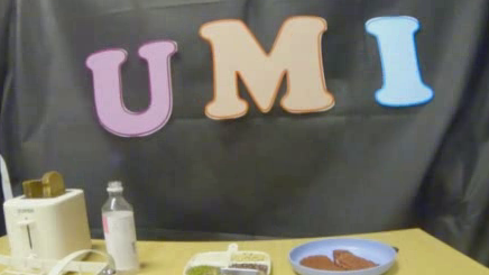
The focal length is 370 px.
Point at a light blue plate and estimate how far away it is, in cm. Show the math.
Pixel: (372, 250)
Opposite edges: (289, 260), (395, 260)
Apparent size = 395 - 289 = 106 px
Real size ≈ 19.4 cm
Distance from the camera = focal length * real size / apparent size = 370 * 19.4 / 106 = 67.7 cm
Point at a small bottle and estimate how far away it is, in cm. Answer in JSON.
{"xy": [118, 217], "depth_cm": 62.7}
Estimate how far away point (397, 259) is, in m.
0.634
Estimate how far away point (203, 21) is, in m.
0.987
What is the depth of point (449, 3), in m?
0.890
